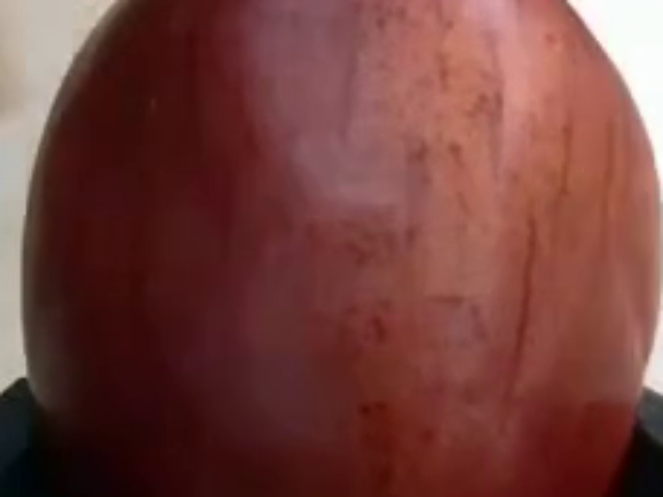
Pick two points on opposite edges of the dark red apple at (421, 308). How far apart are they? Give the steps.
True size: about 5.7 cm
Endpoints: (24, 308), (655, 308)
Size in pixels = 655 - 24 = 631 px
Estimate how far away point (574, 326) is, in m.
0.077
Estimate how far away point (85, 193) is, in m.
0.080
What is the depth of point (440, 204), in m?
0.072
